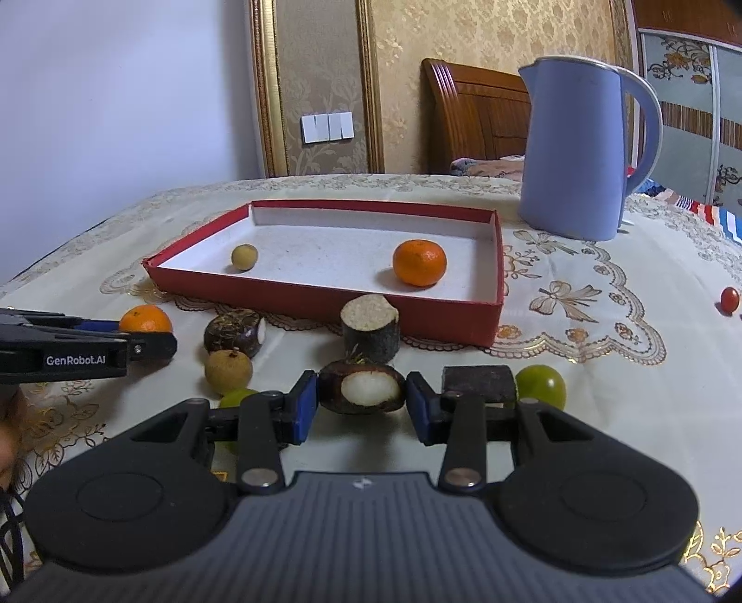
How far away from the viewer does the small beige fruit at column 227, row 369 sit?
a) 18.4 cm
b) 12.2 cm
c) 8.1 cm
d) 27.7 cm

a) 18.4 cm

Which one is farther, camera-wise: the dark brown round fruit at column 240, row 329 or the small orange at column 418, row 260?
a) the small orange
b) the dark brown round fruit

a) the small orange

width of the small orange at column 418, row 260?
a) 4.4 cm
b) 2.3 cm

a) 4.4 cm

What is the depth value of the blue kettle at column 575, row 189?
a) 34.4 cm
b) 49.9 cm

a) 34.4 cm

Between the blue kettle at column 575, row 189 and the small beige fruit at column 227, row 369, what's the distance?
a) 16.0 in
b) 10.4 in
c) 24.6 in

a) 16.0 in

